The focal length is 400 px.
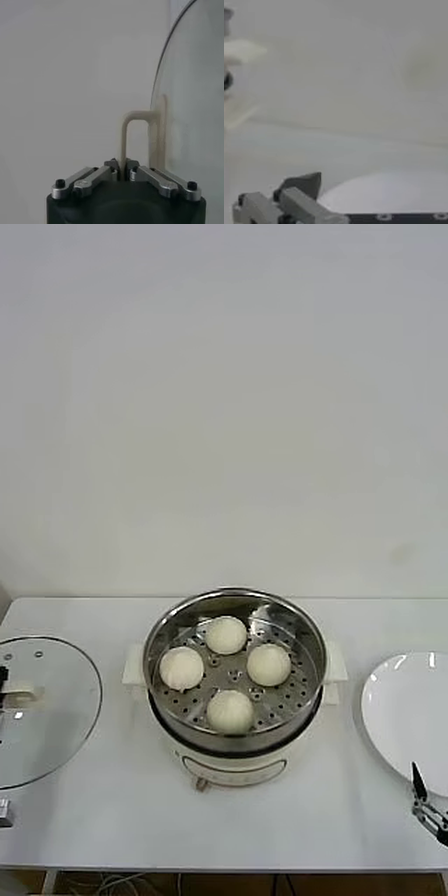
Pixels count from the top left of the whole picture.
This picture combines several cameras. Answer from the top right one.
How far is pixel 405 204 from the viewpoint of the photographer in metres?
0.50

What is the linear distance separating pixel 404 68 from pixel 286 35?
0.716 feet

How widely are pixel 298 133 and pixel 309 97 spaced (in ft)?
0.22

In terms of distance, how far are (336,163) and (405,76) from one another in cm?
21.1

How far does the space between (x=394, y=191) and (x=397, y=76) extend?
0.26m

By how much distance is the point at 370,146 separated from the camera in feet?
2.29

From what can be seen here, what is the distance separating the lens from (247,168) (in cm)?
58.7

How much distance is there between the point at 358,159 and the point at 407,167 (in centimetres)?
7.9

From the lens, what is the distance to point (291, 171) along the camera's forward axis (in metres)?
0.58

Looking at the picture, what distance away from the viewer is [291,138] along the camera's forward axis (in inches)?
27.72

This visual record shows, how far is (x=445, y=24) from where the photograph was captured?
0.68 metres

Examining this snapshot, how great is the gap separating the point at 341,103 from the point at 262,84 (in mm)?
148

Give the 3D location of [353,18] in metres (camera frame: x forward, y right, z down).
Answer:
(0.689, 0.033, -0.164)

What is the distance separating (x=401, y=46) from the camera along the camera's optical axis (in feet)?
2.28

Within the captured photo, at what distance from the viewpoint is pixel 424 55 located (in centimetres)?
69.6

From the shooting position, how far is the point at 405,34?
688 millimetres

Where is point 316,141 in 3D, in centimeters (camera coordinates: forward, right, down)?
(70.1, -3.0, 5.0)

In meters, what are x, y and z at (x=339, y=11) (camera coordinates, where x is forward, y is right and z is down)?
(0.688, 0.008, -0.176)
